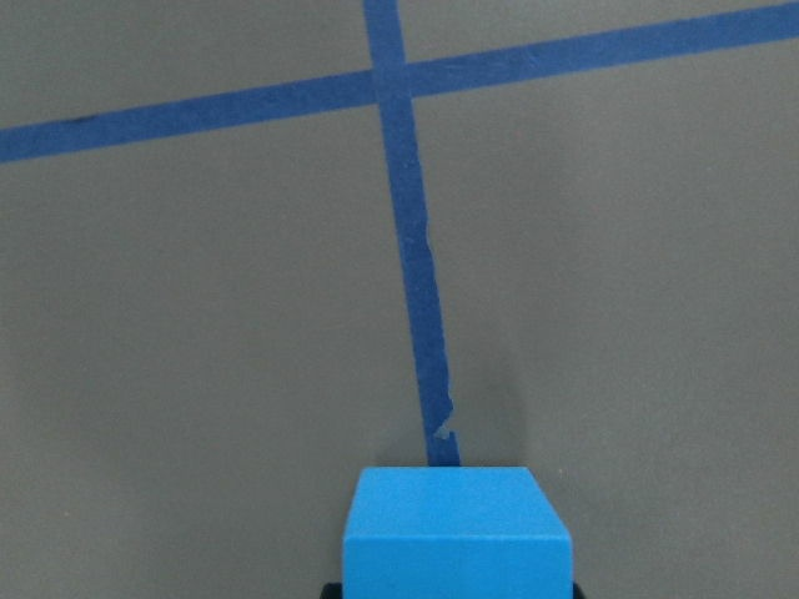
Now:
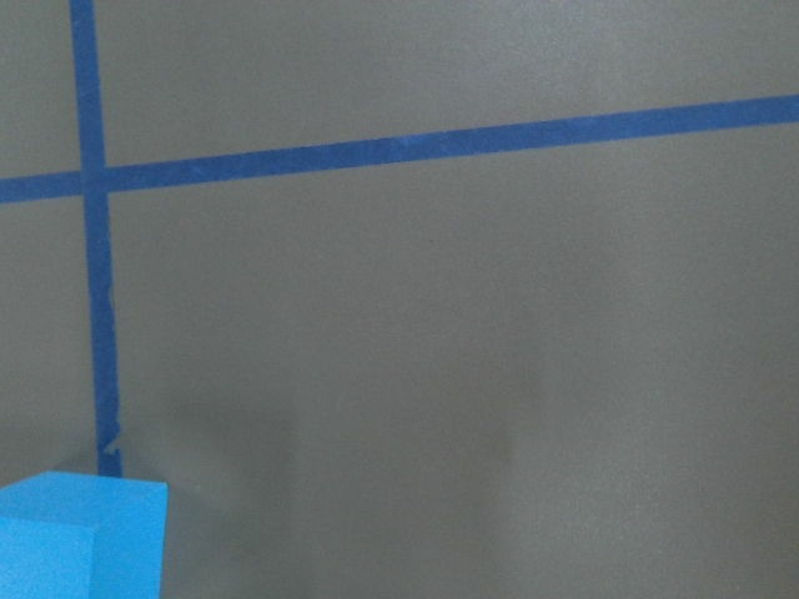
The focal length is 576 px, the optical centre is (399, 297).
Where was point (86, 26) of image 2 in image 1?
out of view
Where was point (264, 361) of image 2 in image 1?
[639, 307]
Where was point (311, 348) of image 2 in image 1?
[701, 287]
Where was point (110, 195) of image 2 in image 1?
[414, 101]
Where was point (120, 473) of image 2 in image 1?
[457, 460]
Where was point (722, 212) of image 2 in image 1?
out of view
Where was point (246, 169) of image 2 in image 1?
[603, 53]
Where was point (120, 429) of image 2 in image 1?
[453, 407]
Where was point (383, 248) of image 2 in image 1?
[793, 150]
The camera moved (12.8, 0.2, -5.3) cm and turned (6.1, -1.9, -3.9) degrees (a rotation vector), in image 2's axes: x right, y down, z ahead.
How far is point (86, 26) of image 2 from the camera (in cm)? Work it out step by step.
Same point in image 1: out of view, so can't triangulate
Depth by eye ≈ 23.1 cm
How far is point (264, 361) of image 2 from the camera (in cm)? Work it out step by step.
Same point in image 1: (639, 307)
Lens distortion: small
With the camera's turn undone = (639, 307) rotated by (-6.1, 1.9, 3.9) degrees = (661, 387)
Parallax in x = 661 - 264 = 397 px
Pixels from centre = 661 - 399 = 262 px
Depth = (focal length * move right - pixels from centre * move ahead) / parallax = (576 * 12.8 - 262 * (-5.3)) / 397 = (7372.8 - (-1388.6)) / 397 = 8761.4 / 397 = 22.1 cm
